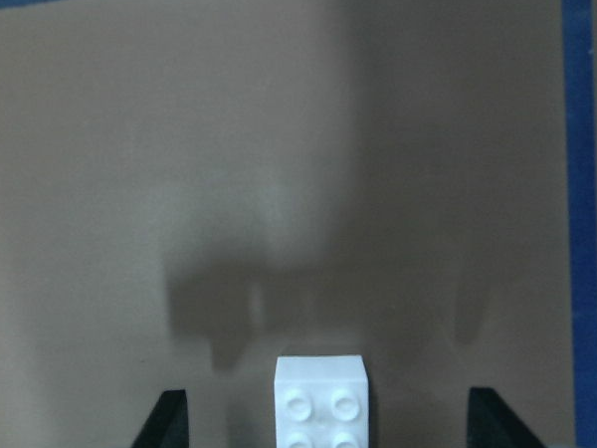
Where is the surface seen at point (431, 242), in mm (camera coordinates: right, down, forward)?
(49, 7, 172)

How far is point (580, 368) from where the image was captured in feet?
0.58

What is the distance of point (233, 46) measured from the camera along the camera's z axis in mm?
164

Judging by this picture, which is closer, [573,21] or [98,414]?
[573,21]

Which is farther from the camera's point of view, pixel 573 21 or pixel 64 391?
pixel 64 391

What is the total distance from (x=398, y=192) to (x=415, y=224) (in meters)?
0.01

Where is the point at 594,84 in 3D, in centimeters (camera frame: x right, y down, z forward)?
(10.4, -4.9, 16.4)

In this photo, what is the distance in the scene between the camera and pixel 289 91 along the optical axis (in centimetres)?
16.6

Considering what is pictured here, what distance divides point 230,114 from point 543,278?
0.431ft

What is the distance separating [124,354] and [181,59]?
115 mm

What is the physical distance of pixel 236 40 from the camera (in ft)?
0.54

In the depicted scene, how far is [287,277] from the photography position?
17.6cm

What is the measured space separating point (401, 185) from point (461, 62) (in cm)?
4.7

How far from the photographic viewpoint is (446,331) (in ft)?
0.58

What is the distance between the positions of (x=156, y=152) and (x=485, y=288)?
0.13 meters

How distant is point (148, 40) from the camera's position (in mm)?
165

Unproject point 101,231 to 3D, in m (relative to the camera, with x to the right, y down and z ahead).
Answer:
(-0.075, 0.003, 0.175)

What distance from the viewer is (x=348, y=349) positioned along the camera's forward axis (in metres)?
0.18

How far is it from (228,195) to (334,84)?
5.6 cm

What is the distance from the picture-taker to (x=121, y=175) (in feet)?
0.56
